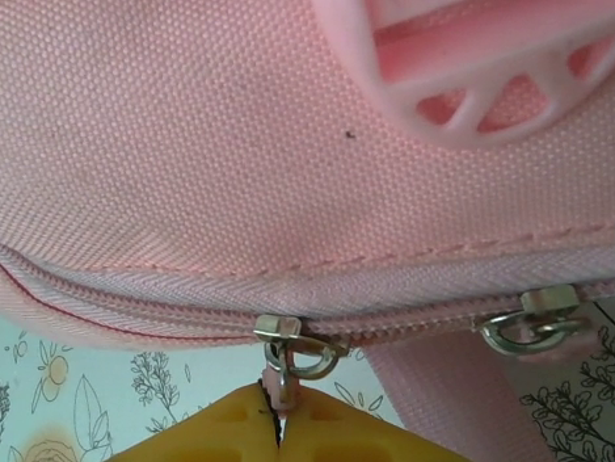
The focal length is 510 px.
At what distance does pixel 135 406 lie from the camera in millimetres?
172

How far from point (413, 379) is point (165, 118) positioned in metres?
0.09

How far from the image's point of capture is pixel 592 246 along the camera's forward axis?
0.231 feet

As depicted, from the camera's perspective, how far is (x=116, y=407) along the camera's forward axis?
0.18 m

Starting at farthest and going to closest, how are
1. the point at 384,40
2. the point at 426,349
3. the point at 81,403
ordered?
the point at 81,403 → the point at 426,349 → the point at 384,40

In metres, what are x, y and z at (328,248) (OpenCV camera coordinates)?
(0.003, 0.002, 0.071)

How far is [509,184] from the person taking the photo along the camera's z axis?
65 mm

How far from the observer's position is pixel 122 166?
65 millimetres

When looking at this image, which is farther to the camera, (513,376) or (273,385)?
(513,376)

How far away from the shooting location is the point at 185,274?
7.5cm

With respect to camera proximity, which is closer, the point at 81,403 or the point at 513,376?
the point at 513,376

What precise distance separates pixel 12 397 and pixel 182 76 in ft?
0.64

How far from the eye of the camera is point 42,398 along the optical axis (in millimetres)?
191

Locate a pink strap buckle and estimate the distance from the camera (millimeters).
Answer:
[491,24], 55 millimeters

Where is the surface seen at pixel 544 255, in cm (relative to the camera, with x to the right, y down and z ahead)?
(3.2, 0.3, 7.1)

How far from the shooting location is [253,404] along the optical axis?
0.08 meters

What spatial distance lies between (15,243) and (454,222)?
64 mm

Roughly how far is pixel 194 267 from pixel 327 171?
0.02 meters
